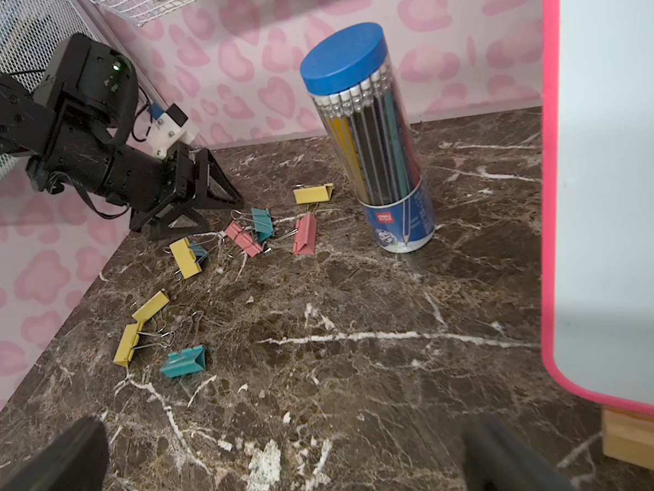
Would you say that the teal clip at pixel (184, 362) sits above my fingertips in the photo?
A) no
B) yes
B
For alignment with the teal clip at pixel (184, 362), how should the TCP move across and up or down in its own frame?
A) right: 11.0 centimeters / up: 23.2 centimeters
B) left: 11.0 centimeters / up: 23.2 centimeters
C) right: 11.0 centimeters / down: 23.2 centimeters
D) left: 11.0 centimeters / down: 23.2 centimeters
D
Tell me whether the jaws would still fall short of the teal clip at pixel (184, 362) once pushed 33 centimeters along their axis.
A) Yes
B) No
B
